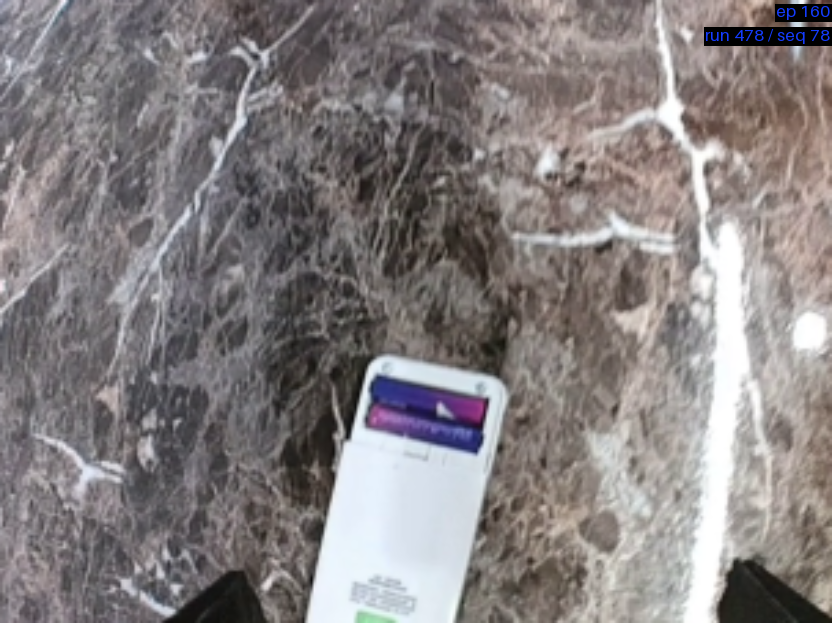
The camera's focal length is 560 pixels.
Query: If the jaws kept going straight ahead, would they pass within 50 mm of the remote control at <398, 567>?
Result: no
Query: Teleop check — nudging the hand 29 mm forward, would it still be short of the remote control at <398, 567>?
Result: yes
